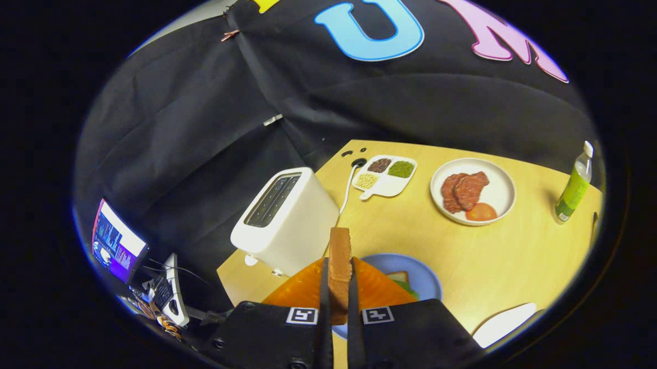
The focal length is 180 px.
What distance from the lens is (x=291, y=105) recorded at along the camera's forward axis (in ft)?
2.742

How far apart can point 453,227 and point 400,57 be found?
0.511 meters

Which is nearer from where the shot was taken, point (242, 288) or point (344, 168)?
point (242, 288)

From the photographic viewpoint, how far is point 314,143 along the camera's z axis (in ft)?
3.137

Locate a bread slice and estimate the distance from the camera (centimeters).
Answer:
[398, 277], 24.7 centimeters

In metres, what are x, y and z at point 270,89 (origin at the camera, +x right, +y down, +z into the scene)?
(-0.311, -0.570, 0.799)

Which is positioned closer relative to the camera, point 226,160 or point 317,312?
point 317,312

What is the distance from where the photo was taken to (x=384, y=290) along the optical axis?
0.083 metres

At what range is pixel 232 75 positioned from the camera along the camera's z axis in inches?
26.74

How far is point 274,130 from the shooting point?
2.957 feet

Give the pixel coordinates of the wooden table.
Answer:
[509,253]

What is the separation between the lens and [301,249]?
30.8 centimetres

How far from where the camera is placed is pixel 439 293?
0.618 ft

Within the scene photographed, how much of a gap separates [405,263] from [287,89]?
91.9cm

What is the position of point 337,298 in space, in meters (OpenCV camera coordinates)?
(0.004, 0.075, 0.085)

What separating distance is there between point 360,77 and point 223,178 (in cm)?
77.3

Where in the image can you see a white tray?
(503, 324)

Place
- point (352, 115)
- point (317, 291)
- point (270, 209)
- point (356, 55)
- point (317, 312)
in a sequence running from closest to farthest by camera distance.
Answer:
point (317, 312)
point (317, 291)
point (270, 209)
point (356, 55)
point (352, 115)

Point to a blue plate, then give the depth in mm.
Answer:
(423, 273), 232 mm

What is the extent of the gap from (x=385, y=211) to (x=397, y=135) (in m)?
0.366

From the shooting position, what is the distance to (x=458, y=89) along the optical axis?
0.322 metres

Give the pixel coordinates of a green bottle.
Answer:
(573, 189)

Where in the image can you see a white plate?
(503,189)
